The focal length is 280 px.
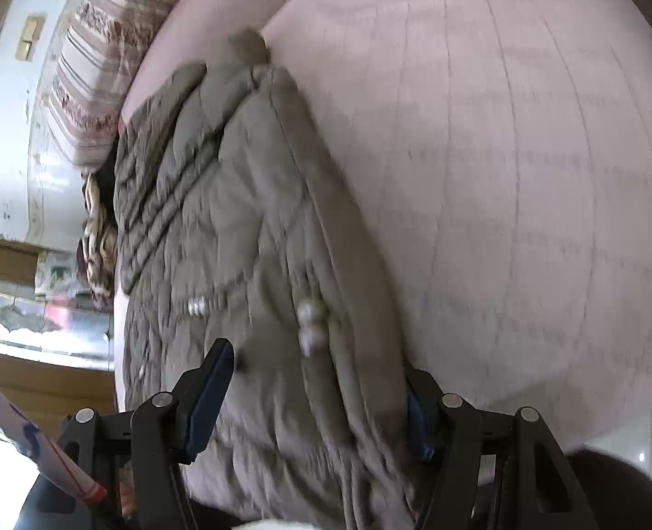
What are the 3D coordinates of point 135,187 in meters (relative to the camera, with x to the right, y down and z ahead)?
(-0.299, -0.126, 0.364)

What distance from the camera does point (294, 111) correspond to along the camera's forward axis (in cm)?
20.7

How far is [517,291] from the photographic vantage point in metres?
0.110

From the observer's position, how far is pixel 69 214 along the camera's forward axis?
0.921m

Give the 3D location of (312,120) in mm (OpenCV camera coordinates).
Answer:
(-11, -135, 241)

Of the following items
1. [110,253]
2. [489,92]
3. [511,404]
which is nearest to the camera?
[511,404]

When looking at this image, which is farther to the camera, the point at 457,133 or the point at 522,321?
the point at 457,133

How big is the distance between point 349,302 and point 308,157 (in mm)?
102

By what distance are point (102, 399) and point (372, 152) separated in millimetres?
1414

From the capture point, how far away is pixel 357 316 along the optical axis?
12.7 centimetres

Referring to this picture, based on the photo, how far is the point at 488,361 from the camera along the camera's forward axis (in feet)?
0.375

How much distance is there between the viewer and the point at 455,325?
5.09 inches

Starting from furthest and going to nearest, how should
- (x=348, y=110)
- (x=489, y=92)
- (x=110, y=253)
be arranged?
(x=110, y=253) → (x=348, y=110) → (x=489, y=92)

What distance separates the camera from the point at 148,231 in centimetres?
37.9

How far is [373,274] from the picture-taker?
146 millimetres

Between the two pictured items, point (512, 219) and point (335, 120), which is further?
point (335, 120)

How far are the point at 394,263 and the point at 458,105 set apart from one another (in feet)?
0.355

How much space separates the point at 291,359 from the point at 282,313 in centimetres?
2.7

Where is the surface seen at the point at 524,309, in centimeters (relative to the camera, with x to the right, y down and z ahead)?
(9.2, 2.0, 10.6)

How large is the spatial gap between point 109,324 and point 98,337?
0.095 meters

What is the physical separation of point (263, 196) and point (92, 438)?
0.559 ft

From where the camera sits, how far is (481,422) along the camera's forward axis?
0.063 meters

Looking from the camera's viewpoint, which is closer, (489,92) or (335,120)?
(489,92)
